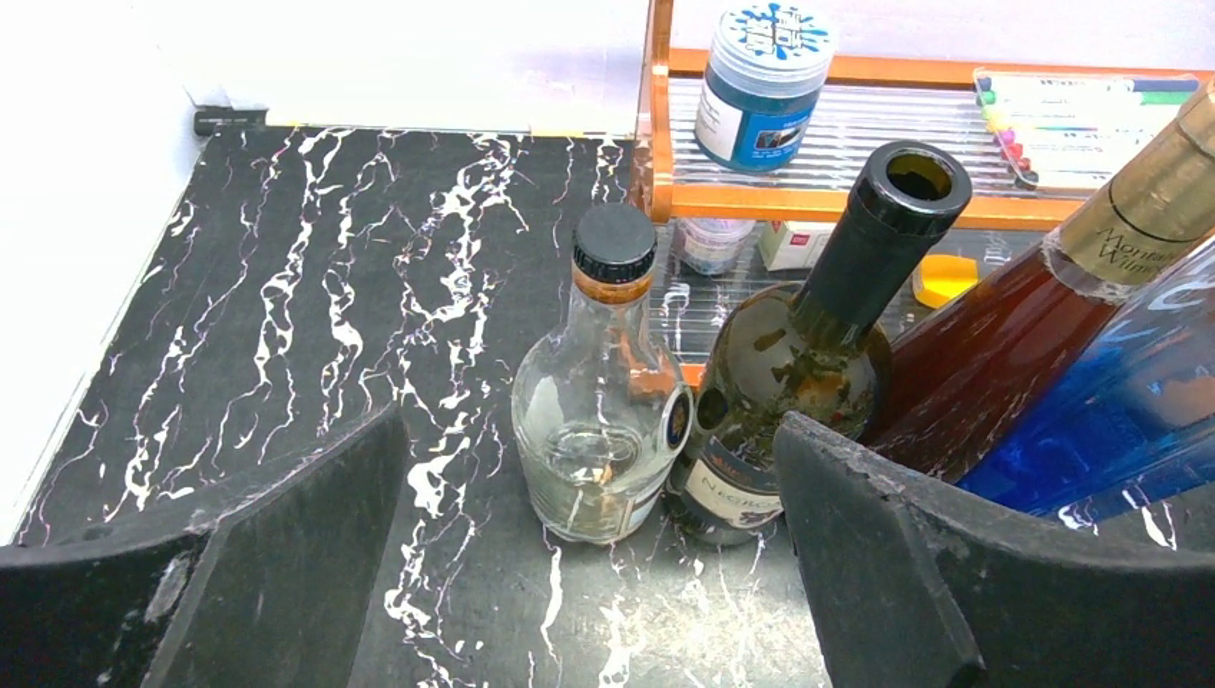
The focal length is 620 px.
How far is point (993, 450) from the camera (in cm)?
28.8
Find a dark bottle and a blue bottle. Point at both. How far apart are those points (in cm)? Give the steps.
Dark bottle: at (798, 359), depth: about 23.7 cm
Blue bottle: at (1106, 450), depth: about 25.4 cm
Gap across the image: about 14.0 cm
Depth gap = 25.4 - 23.7 = 1.7 cm
Straight-line distance = sqrt(gap across the image^2 + depth gap^2) = sqrt(14.0^2 + 1.7^2) = 14.1 cm
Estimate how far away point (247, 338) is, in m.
0.470
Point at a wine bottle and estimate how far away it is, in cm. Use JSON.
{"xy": [980, 357], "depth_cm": 24.1}
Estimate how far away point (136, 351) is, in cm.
46.1
